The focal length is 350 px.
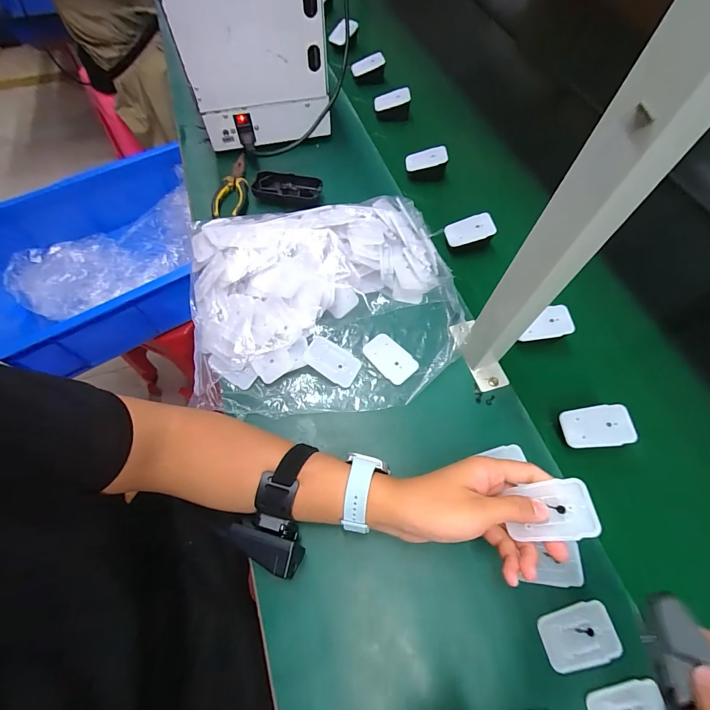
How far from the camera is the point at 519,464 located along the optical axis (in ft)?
1.02

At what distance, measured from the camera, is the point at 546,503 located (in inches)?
11.53

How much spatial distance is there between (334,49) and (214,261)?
71.7cm

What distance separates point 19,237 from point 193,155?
1.617 ft

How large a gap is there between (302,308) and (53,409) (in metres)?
0.26

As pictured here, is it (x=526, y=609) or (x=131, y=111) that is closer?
(x=526, y=609)

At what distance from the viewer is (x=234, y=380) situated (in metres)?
0.44

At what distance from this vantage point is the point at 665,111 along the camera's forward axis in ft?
0.58

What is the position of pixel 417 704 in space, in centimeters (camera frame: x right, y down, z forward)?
(5.4, 30.3, 30.3)

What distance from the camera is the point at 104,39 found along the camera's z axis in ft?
3.56

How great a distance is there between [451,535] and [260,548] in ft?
0.56

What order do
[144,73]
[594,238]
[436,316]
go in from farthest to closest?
[144,73] → [436,316] → [594,238]

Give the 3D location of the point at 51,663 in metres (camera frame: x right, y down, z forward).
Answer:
(-0.201, 0.204, 0.231)

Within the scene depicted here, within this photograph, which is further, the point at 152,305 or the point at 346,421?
the point at 152,305

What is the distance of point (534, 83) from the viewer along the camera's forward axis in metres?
1.56

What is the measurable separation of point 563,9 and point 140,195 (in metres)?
1.62

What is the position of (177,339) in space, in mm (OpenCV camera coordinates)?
(-397, -34, 780)

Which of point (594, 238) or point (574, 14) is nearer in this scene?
point (594, 238)

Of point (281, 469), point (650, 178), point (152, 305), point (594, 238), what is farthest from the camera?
point (152, 305)

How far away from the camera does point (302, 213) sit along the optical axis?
511mm

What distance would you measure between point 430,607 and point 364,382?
0.24 meters

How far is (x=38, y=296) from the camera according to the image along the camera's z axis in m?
0.73

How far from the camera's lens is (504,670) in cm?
31.4
